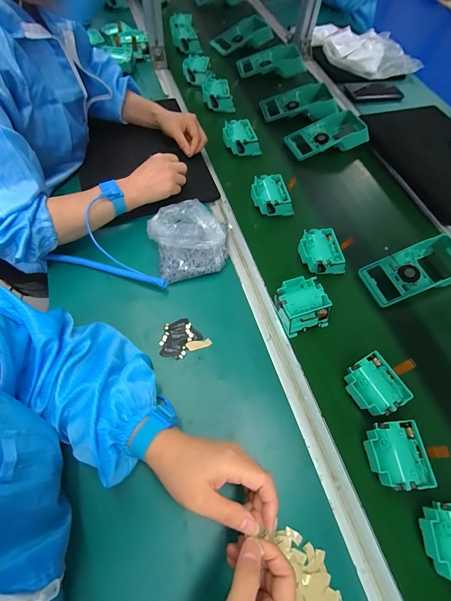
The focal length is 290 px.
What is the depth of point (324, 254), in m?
0.51
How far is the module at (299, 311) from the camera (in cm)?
46.3
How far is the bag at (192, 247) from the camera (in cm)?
49.7
